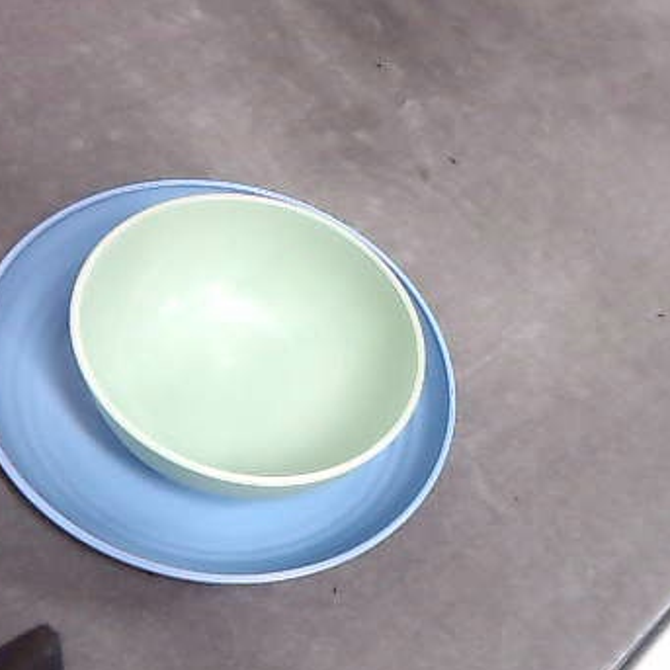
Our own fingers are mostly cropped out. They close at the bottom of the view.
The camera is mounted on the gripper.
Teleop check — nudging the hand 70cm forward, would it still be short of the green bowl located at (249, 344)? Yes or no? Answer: No.
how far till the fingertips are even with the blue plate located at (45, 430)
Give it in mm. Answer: Estimated 231mm.
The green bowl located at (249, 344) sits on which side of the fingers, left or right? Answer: The answer is left.
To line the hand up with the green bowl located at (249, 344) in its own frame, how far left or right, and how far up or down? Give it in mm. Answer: It's 66mm to the left and 33mm down.
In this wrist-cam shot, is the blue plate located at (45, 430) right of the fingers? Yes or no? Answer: No.
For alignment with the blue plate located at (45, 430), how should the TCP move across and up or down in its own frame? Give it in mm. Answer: Shift 141mm to the left and 54mm down.
